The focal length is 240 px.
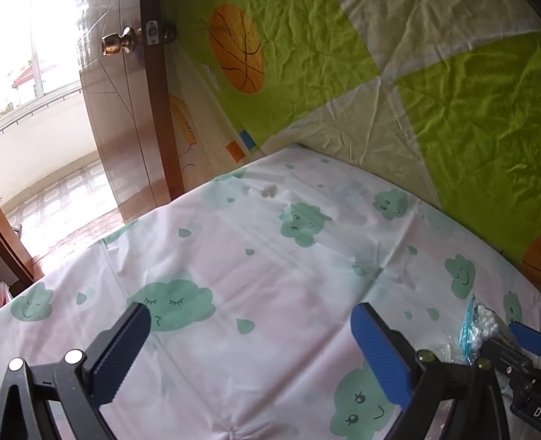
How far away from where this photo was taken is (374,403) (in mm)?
109

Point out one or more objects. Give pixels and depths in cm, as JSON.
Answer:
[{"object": "open wooden door", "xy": [126, 96], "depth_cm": 46.3}, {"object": "bare sheet", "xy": [296, 274], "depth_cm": 18.8}]

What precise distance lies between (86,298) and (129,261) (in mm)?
52

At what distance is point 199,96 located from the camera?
468 mm

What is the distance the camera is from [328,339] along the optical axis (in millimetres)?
146

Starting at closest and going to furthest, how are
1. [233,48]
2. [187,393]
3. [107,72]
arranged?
[187,393] < [233,48] < [107,72]

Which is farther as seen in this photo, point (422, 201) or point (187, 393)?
point (422, 201)

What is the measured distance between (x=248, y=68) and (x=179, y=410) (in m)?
0.43

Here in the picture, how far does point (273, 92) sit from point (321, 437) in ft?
1.32

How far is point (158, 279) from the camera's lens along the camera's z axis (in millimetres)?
172

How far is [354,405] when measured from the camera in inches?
4.32

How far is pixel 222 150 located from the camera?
0.53m

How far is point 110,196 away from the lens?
1.64 metres

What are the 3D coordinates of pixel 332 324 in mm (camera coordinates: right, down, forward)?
(45, 72, 155)

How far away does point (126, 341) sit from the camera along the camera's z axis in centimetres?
7.4

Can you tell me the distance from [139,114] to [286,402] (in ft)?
1.95

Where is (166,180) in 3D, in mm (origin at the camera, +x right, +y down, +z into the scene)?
(-250, -99, 543)

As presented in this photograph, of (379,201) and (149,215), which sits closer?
(149,215)
